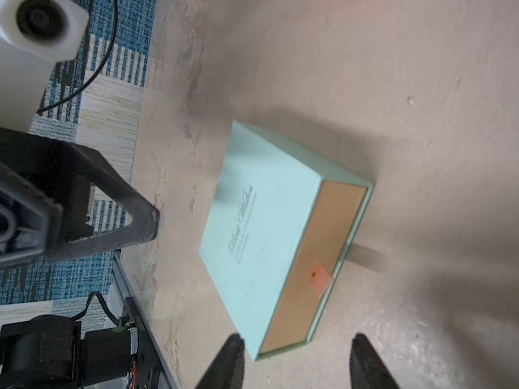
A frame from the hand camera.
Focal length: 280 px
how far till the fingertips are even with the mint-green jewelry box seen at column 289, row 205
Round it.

2 inches

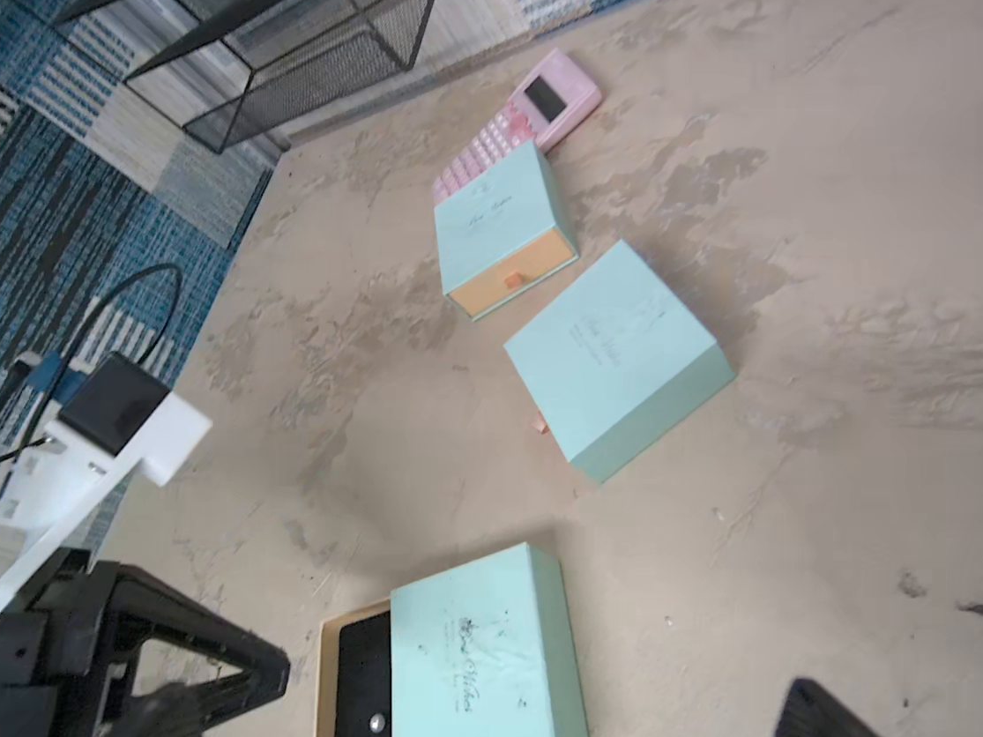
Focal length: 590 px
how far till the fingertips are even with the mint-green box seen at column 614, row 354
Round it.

9 inches

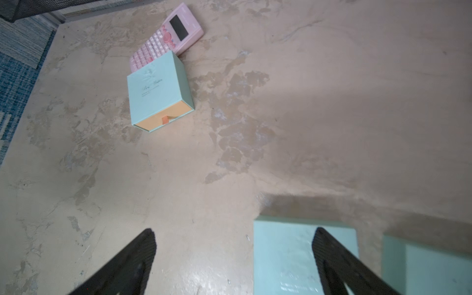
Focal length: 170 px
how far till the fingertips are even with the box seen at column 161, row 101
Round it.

8 inches

